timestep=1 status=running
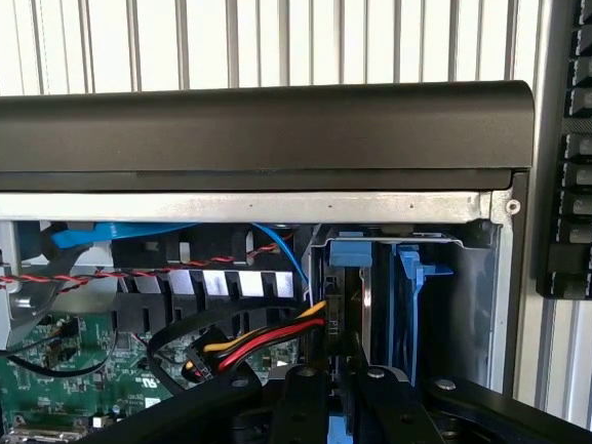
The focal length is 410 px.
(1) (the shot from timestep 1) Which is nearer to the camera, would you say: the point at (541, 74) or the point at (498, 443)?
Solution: The point at (498, 443)
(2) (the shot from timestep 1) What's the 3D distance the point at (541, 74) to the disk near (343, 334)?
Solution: 24.7 cm
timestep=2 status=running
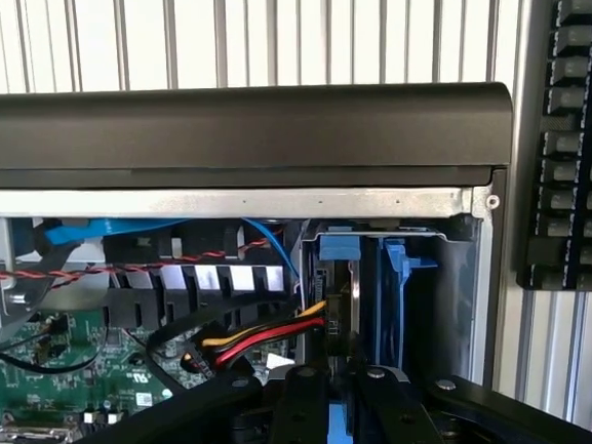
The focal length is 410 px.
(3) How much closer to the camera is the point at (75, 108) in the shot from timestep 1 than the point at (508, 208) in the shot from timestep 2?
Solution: 15.6 cm
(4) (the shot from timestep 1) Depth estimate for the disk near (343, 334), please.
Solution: 16.2 cm
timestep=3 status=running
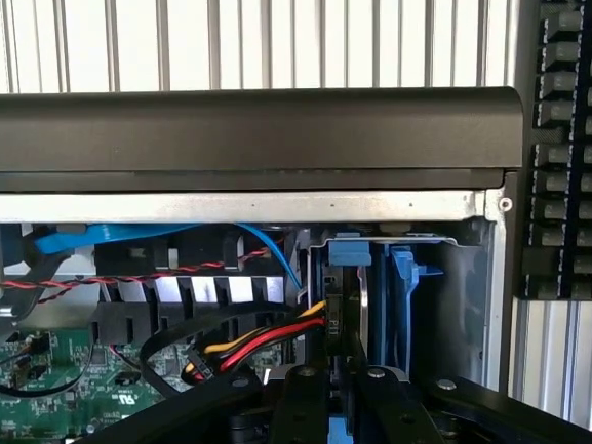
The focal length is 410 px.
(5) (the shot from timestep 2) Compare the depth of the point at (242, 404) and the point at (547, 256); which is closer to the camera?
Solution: The point at (242, 404)
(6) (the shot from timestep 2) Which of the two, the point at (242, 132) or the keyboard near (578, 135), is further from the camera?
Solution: The keyboard near (578, 135)
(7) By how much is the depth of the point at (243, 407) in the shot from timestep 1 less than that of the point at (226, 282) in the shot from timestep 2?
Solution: 13.8 cm
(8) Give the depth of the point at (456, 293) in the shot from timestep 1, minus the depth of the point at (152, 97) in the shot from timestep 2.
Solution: 4.0 cm
